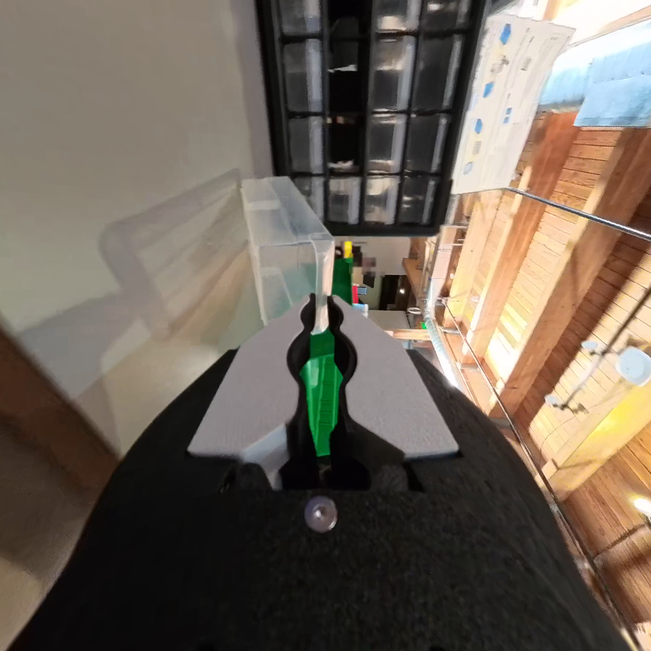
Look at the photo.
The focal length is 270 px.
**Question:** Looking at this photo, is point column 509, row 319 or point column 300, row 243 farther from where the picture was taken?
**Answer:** Probably point column 509, row 319.

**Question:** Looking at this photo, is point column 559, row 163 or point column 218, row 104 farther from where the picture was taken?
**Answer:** Probably point column 559, row 163.

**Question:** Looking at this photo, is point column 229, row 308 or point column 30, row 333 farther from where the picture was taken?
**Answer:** Probably point column 229, row 308.

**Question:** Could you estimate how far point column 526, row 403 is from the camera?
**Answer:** Around 4094 mm.

